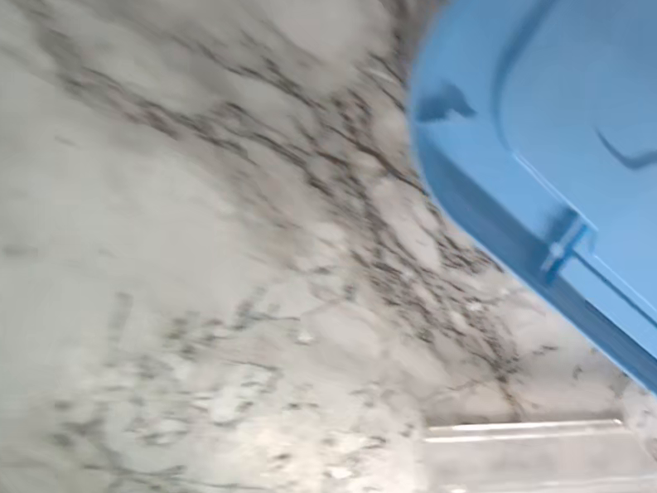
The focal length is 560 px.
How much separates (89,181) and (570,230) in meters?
0.136

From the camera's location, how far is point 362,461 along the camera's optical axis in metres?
0.192

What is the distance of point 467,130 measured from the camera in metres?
0.162

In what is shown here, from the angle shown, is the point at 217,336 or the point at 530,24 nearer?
the point at 530,24

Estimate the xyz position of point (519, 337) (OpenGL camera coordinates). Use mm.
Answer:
(63, -29, -179)

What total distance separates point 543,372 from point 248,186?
0.108 m

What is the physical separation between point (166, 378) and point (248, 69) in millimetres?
89

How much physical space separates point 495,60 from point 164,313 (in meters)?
0.119

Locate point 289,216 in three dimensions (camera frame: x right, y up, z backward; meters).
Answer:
(-0.009, 0.008, -0.179)

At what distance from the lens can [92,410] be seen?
0.196 meters

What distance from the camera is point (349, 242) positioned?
17.9 centimetres

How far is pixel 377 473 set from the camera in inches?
7.58

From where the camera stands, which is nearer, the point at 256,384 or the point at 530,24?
the point at 530,24

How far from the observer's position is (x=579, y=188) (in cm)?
16.2

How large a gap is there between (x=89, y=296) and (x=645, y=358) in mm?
172

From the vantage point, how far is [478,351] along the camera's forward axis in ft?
0.595

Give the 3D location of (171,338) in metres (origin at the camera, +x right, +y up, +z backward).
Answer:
(-0.042, -0.026, -0.189)

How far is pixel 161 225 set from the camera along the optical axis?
0.600 ft

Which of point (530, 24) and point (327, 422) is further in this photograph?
point (327, 422)

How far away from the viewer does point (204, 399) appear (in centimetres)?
19.2

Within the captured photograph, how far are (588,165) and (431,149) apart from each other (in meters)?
0.050
